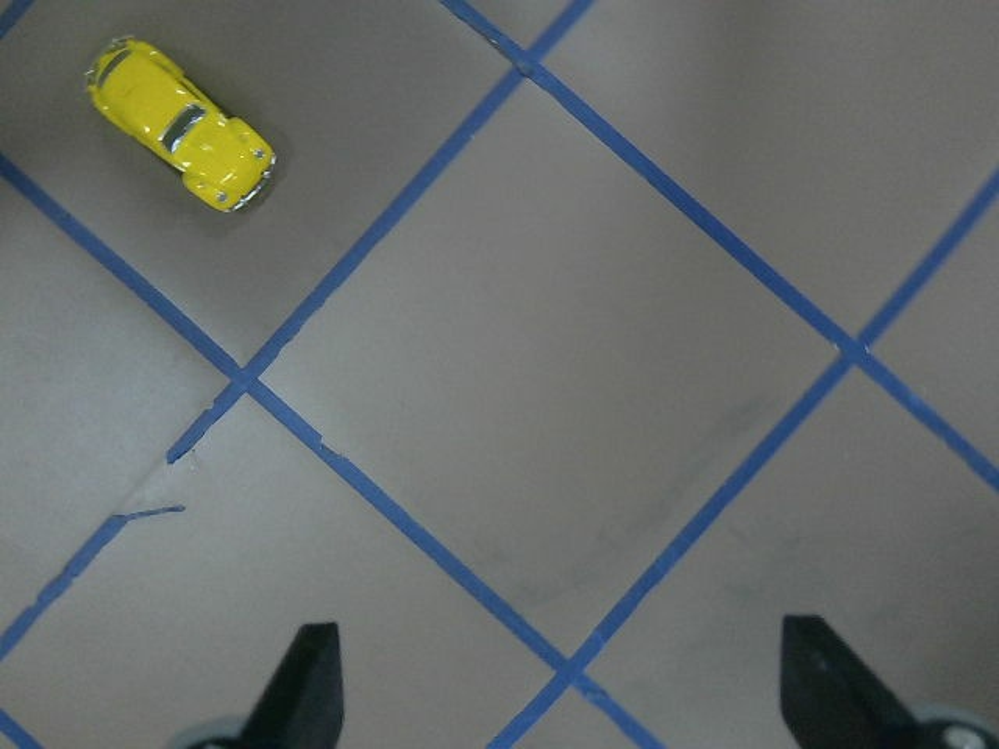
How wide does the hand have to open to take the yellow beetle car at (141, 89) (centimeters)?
The physical width of the yellow beetle car at (141, 89) comes out to 4 cm.
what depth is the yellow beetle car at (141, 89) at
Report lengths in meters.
The yellow beetle car at (141, 89) appears at a camera distance of 0.38 m.
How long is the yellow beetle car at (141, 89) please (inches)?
The overall length of the yellow beetle car at (141, 89) works out to 4 in.
